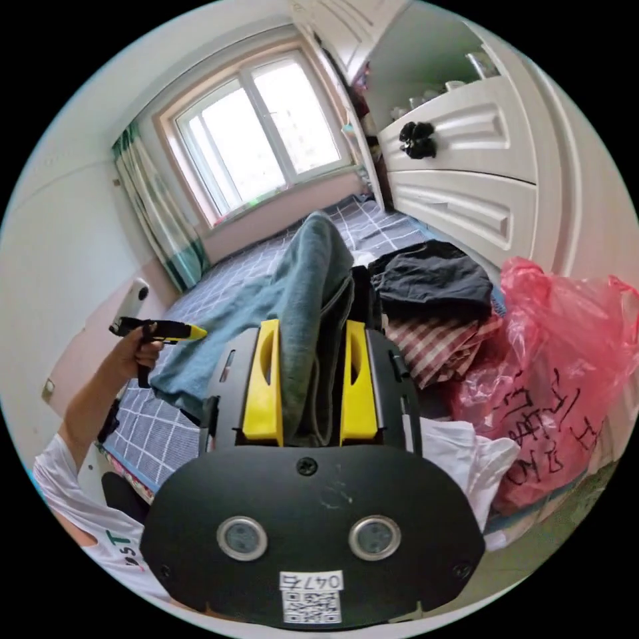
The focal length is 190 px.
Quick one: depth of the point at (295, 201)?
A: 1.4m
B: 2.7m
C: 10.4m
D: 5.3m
A
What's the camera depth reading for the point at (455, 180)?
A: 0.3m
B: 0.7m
A
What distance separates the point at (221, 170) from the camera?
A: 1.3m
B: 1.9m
A
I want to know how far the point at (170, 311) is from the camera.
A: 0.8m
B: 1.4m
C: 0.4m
B
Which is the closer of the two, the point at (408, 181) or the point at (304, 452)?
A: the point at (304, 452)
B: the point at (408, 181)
A
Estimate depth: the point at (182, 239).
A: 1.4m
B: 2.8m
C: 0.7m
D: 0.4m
A
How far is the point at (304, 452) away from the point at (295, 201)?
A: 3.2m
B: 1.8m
B
